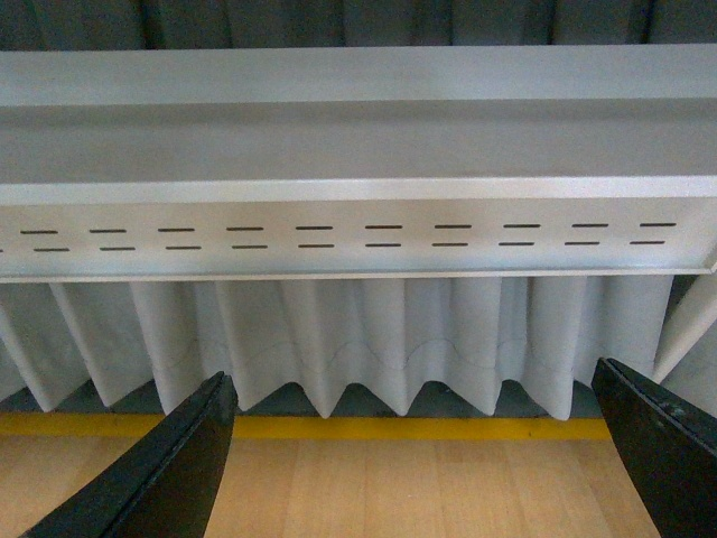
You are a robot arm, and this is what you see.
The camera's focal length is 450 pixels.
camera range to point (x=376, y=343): 69.4 centimetres
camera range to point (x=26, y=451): 75.4 centimetres
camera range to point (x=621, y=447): 9.0 centimetres
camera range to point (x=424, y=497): 68.4 centimetres
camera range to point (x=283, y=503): 67.7 centimetres
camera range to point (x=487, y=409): 74.3 centimetres
